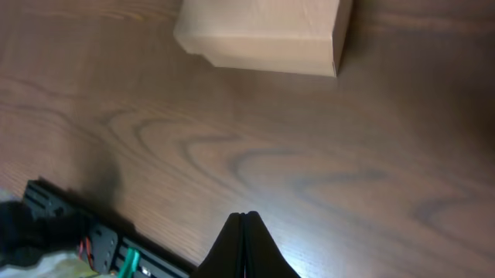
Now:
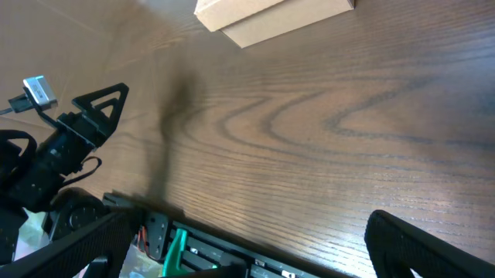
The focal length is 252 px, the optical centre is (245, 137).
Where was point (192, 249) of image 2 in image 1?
[144, 271]
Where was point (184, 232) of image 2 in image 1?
[136, 253]
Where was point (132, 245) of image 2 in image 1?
[72, 255]
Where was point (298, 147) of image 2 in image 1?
[262, 198]
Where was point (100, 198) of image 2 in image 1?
[23, 185]
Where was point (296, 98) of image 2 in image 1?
[267, 148]
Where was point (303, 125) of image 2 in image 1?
[270, 178]
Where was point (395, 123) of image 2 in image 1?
[349, 204]
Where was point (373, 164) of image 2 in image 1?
[324, 234]
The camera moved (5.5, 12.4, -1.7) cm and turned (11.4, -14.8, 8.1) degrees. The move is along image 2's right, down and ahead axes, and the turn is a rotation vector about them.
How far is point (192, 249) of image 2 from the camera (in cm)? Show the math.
In image 1: (144, 271)
Lens distortion: small
Without the rotation = (144, 271) rotated by (-11.4, 14.8, -8.1) degrees = (230, 343)
Shift in y = 343 - 249 = 94 px
Pixels from centre = 343 - 137 = 206 px
Depth = (focal length × move down - pixels from centre × move ahead) / shift = (252 × 12.4 - 206 × (-1.7)) / 94 = (3124.8 - (-350.2)) / 94 = 3475 / 94 = 37.0 cm
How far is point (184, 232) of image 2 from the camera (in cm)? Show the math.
In image 1: (136, 253)
Lens distortion: small
Without the rotation = (136, 253) rotated by (-11.4, 14.8, -8.1) degrees = (220, 321)
Shift in y = 321 - 232 = 89 px
Pixels from centre = 321 - 137 = 184 px
Depth = (focal length × move down - pixels from centre × move ahead) / shift = (252 × 12.4 - 184 × (-1.7)) / 89 = (3124.8 - (-312.8)) / 89 = 3437.6 / 89 = 38.6 cm
